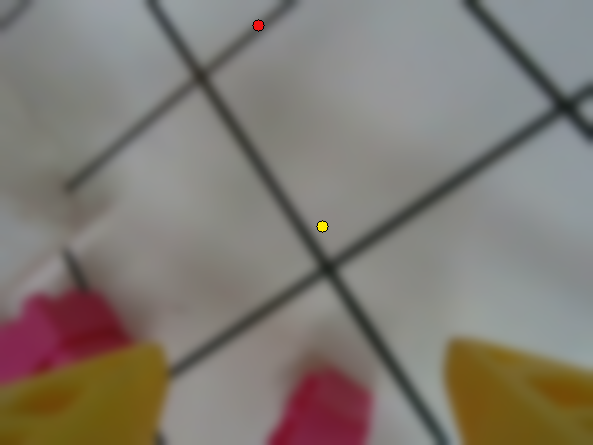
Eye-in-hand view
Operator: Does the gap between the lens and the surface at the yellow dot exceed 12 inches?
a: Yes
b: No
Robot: b
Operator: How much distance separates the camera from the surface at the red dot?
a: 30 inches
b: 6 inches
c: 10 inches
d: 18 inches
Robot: b
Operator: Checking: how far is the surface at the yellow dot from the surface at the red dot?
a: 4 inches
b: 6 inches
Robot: a
